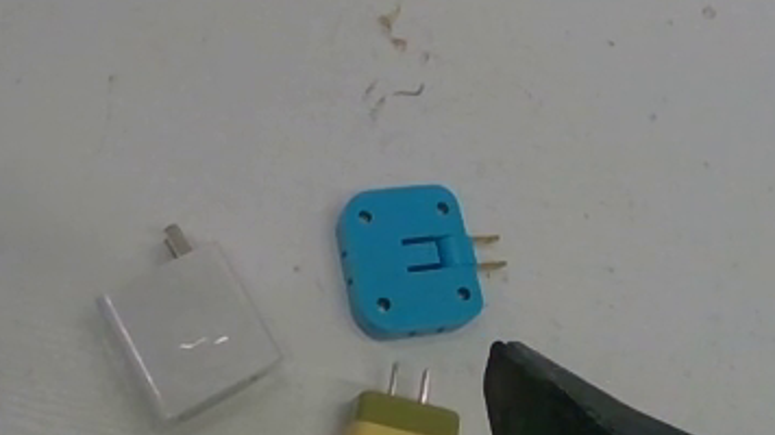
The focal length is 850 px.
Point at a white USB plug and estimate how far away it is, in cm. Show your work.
Location: (197, 342)
Edge pixels: (156, 271), (225, 397)
Size in the image = √((225 - 156)² + (397 - 271)²) = 144 px
Real size ≈ 5.6 cm
Distance = focal length · real size / size in the image = 850 · 5.6 / 144 = 33.1 cm
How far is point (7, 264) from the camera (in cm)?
35.2
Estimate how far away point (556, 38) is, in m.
0.439
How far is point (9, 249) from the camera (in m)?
0.355
